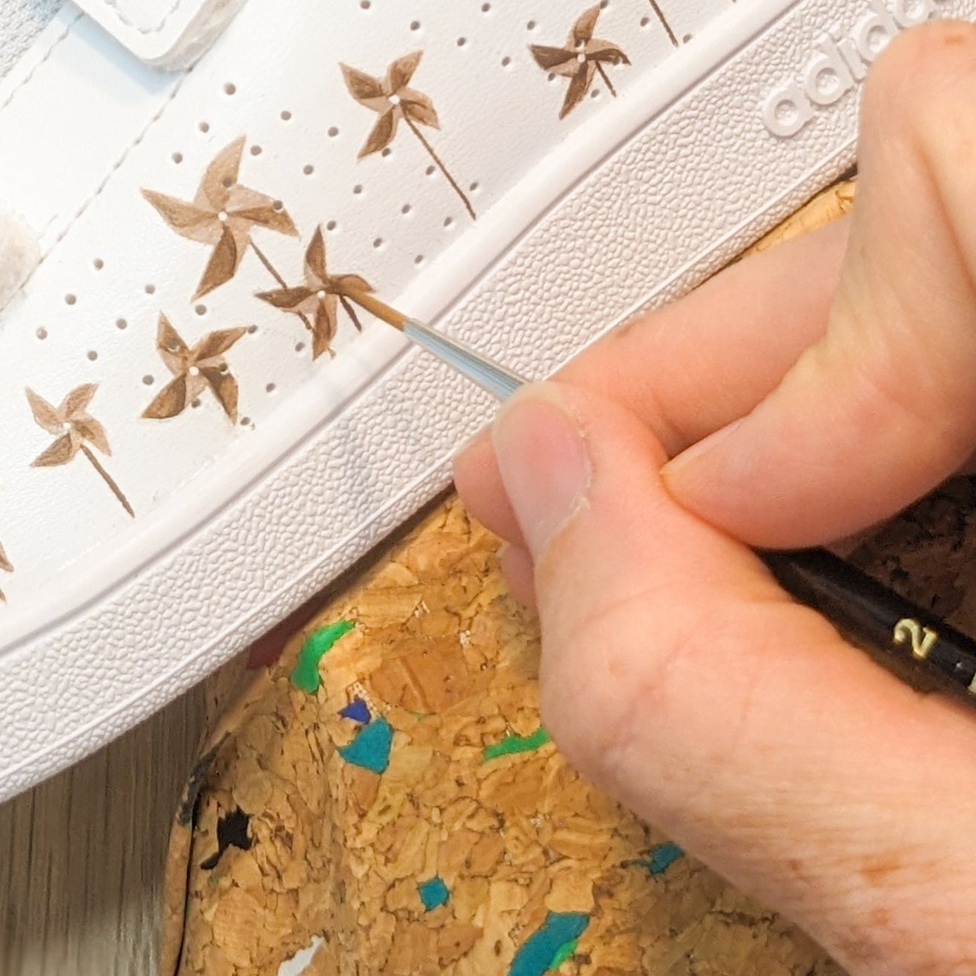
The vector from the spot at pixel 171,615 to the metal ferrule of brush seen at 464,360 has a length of 0.052m.
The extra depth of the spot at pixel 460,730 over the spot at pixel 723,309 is 0.029m.
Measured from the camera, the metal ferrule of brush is 0.166m away.
